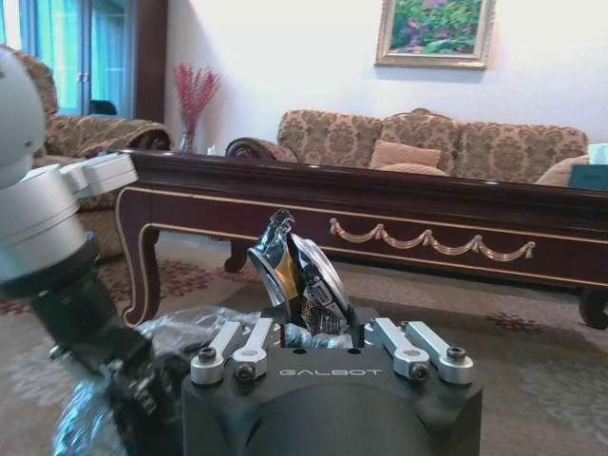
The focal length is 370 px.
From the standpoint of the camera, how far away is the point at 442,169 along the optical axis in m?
2.507

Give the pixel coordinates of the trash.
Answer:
[295,270]

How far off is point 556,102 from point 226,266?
8.422 feet

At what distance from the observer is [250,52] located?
3070mm

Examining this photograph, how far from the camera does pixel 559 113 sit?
2617mm

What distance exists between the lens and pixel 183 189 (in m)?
0.985

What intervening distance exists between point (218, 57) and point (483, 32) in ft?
6.761

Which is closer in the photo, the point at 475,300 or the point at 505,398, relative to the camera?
the point at 505,398

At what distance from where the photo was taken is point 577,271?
805 millimetres

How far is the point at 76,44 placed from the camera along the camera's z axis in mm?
3049

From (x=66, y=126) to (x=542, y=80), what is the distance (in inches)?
119.82

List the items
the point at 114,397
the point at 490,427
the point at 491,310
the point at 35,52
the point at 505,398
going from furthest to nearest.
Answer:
the point at 35,52, the point at 491,310, the point at 505,398, the point at 490,427, the point at 114,397

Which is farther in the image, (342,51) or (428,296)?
(342,51)

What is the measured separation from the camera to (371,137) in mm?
2657

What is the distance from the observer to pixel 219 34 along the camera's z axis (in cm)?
311.3

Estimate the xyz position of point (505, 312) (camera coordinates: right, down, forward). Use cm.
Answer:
(86.5, 34.0, 154.6)

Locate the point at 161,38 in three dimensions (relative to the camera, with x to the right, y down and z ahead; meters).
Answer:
(-1.169, -1.644, 3.155)

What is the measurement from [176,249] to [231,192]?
127.4 cm
